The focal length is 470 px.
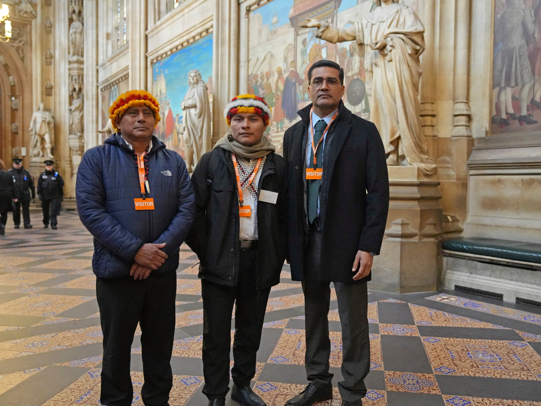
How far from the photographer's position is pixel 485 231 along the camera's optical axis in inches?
232

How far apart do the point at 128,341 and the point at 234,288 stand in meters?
0.59

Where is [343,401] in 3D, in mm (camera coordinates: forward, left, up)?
(2499, -384, -1043)

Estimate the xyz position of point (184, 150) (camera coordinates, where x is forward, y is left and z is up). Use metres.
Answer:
(12.06, 2.22, 1.34)

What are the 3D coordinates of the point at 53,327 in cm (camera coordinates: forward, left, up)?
(379, 178, -102)

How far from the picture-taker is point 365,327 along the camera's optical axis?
8.26 ft

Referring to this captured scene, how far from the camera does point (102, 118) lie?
19105 millimetres

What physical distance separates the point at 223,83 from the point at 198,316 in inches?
304

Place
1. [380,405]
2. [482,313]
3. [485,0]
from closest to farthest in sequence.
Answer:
[380,405]
[482,313]
[485,0]

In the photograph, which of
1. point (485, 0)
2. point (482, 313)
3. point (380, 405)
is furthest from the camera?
point (485, 0)

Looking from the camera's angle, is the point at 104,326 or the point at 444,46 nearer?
the point at 104,326

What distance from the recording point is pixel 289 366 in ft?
10.0

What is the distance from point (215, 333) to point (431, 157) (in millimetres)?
4500

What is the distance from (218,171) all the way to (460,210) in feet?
14.9

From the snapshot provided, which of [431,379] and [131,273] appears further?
[431,379]

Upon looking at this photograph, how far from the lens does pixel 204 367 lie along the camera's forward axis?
8.00ft

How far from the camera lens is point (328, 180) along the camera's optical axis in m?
2.48

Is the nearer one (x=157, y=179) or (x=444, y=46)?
(x=157, y=179)

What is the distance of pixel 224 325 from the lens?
2472 mm

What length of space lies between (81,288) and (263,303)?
341 centimetres

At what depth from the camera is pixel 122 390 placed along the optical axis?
2.28m

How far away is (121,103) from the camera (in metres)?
2.28

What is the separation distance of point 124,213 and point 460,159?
5.02 metres
